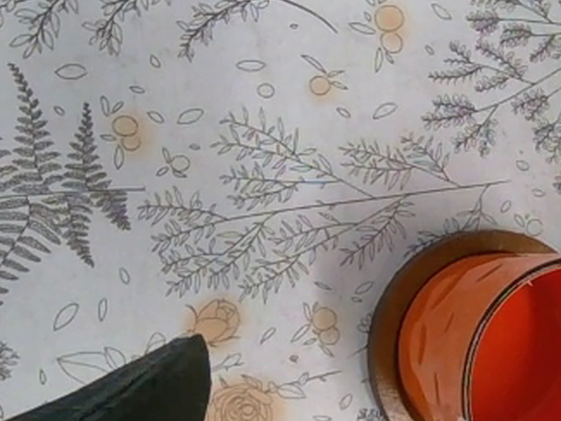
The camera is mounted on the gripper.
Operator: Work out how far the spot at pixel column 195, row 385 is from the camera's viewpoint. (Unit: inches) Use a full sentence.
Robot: Relative to the camera, the spot at pixel column 195, row 385 sits at a depth of 5.8 in.
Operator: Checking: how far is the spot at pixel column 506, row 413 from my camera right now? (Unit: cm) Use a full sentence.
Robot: The z-distance from the camera to the spot at pixel column 506, row 413 is 31.1 cm.
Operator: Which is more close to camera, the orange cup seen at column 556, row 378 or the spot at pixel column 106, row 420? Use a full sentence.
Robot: Comparing how far the orange cup seen at column 556, row 378 and the spot at pixel column 106, row 420 are from the camera, the nearer is the spot at pixel column 106, row 420.
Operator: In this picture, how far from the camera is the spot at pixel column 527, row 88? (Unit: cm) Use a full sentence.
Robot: The distance from the camera to the spot at pixel column 527, row 88 is 33.0 cm.
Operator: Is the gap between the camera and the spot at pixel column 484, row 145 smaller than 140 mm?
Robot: No
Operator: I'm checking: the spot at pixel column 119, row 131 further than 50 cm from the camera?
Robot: No
